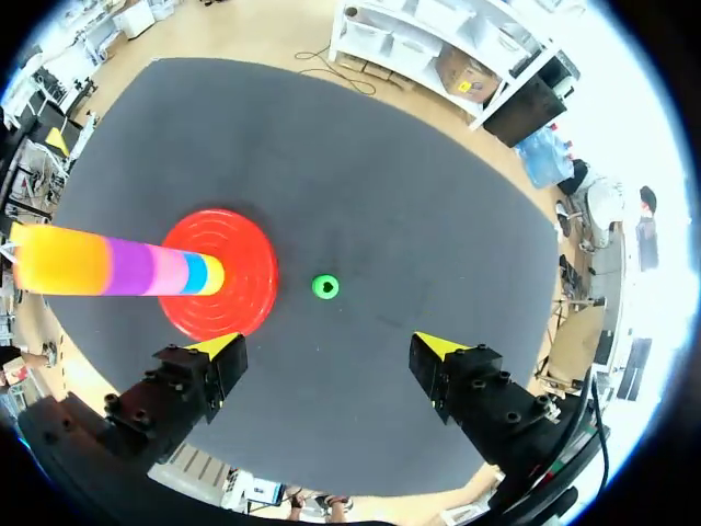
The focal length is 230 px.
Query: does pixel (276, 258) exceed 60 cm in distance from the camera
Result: No
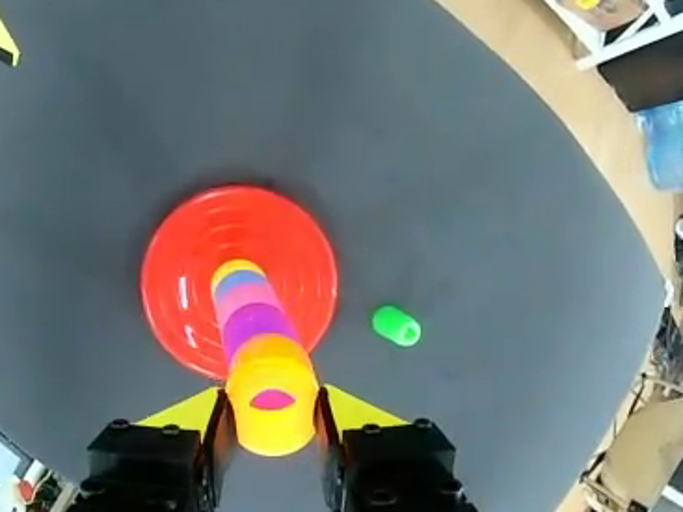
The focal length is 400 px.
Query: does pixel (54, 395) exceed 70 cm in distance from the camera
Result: No
